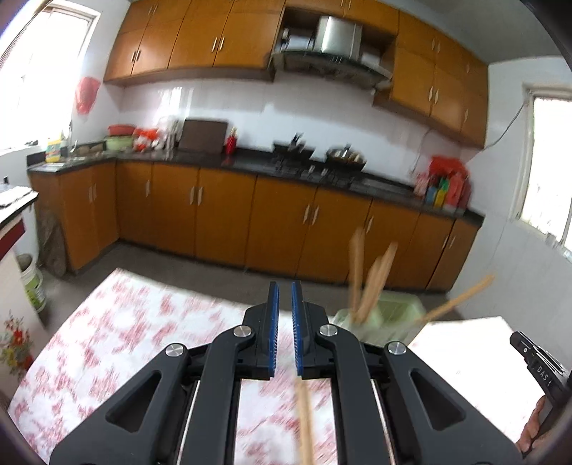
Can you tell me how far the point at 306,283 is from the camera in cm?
159.0

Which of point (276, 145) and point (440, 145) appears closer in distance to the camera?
point (276, 145)

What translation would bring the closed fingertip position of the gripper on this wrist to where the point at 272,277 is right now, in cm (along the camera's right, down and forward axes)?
(-9.3, 29.4, 145.3)

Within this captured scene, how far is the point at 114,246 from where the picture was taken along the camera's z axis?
4.674 ft

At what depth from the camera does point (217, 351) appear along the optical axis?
66 millimetres

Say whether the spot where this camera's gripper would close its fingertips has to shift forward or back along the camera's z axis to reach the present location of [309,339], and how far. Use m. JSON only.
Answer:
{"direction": "back", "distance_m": 0.053}

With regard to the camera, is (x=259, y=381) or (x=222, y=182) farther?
(x=222, y=182)

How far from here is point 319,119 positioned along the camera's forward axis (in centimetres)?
165.0

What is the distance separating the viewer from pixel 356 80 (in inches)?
53.66

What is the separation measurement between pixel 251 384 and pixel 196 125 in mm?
1901

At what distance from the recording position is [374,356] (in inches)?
2.75

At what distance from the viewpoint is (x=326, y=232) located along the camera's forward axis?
1.429 metres

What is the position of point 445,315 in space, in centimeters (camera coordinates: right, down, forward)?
(135.7, 70.4, 140.6)

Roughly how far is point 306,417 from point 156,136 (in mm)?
2158

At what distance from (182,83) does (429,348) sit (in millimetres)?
2358

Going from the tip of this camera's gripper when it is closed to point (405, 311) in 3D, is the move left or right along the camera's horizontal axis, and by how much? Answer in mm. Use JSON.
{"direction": "right", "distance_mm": 186}

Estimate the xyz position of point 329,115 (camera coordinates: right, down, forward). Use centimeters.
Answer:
(36.7, -97.7, 163.3)

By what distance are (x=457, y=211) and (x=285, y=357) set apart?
1994 millimetres

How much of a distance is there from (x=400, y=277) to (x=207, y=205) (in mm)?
1530

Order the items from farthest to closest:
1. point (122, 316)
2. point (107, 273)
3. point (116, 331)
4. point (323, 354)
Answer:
point (107, 273)
point (122, 316)
point (116, 331)
point (323, 354)

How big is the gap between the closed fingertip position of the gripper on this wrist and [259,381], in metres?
0.243

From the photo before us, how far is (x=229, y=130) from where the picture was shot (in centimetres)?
169.8

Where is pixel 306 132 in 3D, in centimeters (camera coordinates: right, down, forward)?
(17.2, -83.1, 169.3)

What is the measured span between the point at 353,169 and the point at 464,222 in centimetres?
104.9

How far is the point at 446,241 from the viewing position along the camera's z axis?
143.1 centimetres

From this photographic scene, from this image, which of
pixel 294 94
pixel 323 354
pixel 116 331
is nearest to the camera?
pixel 323 354

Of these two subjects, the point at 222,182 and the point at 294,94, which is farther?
the point at 294,94
